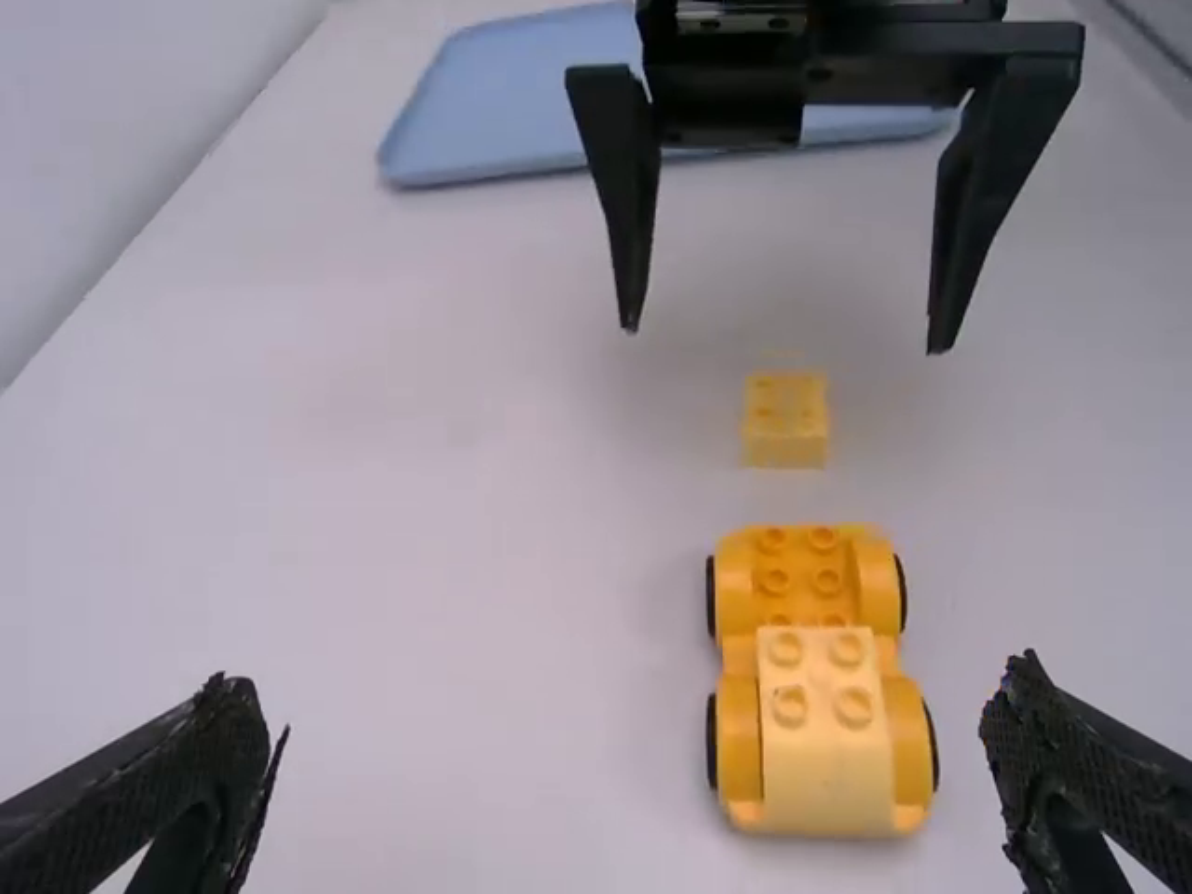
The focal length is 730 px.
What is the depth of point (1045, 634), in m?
0.23
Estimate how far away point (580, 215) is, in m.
0.43
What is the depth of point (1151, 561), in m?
0.24
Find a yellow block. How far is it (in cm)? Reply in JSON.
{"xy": [785, 427], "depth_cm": 28.0}
